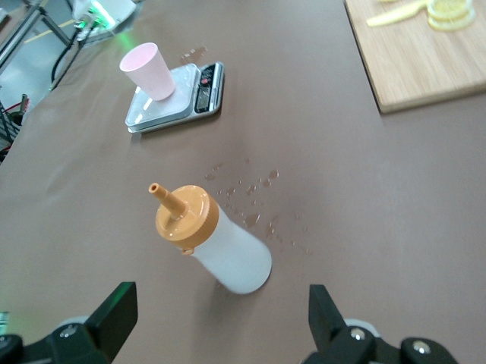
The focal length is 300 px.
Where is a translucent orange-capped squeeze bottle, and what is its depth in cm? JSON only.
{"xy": [191, 220], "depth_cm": 23.7}
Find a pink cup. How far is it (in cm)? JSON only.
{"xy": [144, 66], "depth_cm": 49.9}
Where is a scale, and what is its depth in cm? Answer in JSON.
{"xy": [194, 100], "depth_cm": 56.0}
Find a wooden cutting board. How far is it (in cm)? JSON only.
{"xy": [418, 64], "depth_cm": 43.2}
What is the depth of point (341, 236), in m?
0.352
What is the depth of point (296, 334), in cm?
31.4
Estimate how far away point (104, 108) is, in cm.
71.5
